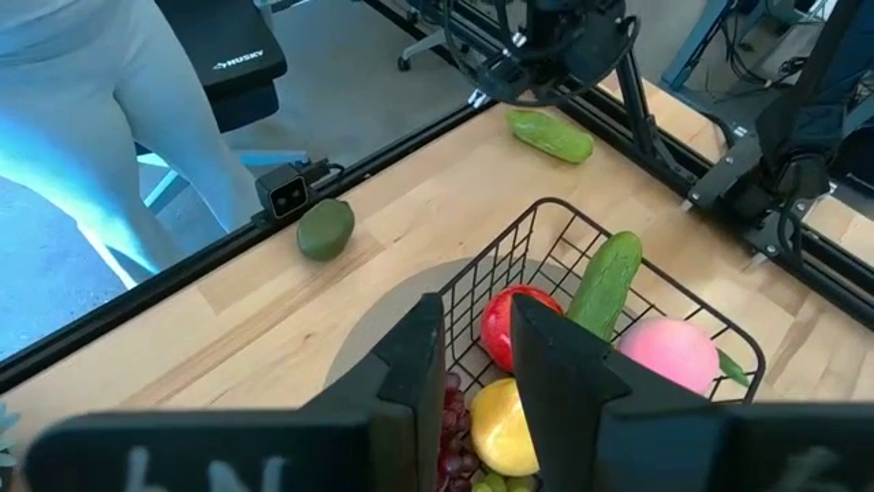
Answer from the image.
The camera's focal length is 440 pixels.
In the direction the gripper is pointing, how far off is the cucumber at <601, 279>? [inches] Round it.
That'd be 9 inches.

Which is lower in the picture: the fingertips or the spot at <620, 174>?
The fingertips are lower in the picture.

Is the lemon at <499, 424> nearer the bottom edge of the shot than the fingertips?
Yes.

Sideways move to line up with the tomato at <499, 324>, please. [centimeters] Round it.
5 centimeters right or so.

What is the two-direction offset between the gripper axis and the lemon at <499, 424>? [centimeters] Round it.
The alignment correction needed for the lemon at <499, 424> in the gripper's frame is 4 centimeters right and 20 centimeters down.

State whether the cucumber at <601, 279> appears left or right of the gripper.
Right, judging by the image.

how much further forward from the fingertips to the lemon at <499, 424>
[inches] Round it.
7 inches forward.

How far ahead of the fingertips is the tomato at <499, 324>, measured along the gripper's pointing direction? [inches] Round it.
10 inches more.

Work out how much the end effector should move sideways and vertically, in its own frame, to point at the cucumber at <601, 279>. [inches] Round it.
The gripper should go 5 inches right and 4 inches down.

